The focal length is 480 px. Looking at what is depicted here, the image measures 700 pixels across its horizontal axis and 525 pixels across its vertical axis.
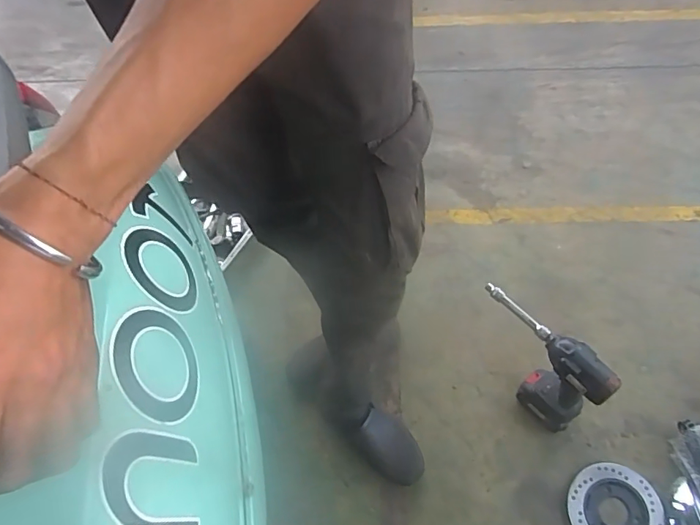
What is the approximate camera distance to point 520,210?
3.993ft

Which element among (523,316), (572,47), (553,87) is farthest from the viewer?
(572,47)

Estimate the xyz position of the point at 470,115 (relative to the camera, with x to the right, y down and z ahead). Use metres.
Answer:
(0.367, -0.433, 1.457)

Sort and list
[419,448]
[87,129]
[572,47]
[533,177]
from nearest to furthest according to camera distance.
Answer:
[87,129], [419,448], [533,177], [572,47]

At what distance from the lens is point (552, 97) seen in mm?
1444

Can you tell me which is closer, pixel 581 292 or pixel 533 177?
pixel 581 292

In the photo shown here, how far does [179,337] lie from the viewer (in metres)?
0.389

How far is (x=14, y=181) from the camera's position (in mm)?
242

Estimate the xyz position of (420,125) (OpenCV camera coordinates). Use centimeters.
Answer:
(7.9, -14.5, 52.8)

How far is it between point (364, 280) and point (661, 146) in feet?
3.959

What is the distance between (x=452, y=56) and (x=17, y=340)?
1.609 metres

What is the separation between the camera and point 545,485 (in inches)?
34.14

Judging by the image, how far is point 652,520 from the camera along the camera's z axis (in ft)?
2.626

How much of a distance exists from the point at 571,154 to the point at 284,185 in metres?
1.042

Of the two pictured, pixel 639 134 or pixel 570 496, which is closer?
pixel 570 496

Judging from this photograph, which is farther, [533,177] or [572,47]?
[572,47]

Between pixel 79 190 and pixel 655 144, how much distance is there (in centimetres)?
152.2

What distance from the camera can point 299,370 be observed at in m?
1.095

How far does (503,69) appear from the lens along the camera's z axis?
5.104 ft

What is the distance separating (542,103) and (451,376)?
3.000 feet

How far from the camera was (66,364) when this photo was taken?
23.6 cm

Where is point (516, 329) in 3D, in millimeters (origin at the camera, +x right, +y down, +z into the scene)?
(377, 152, 1036)

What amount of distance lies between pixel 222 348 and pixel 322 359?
23.72 inches
